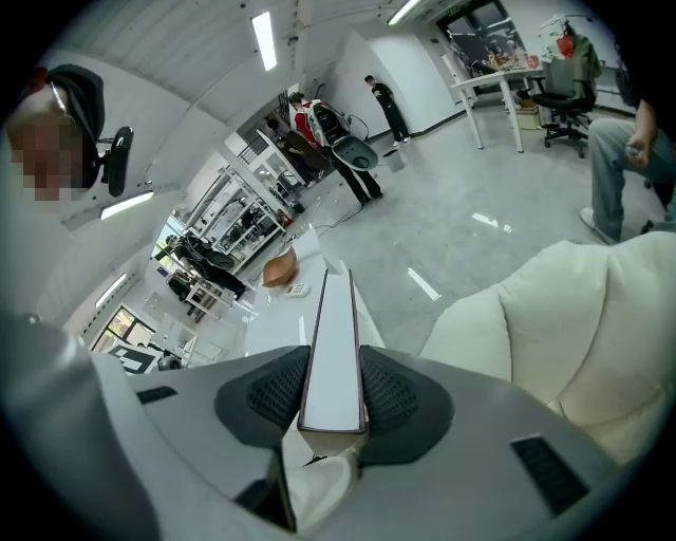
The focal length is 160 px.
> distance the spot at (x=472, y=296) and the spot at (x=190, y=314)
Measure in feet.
23.4 feet
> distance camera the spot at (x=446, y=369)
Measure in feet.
0.2 feet
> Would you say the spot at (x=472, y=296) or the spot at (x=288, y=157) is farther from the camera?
the spot at (x=288, y=157)
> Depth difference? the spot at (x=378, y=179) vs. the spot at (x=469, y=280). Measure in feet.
5.5 feet
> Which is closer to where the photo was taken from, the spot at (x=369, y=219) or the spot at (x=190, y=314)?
the spot at (x=369, y=219)
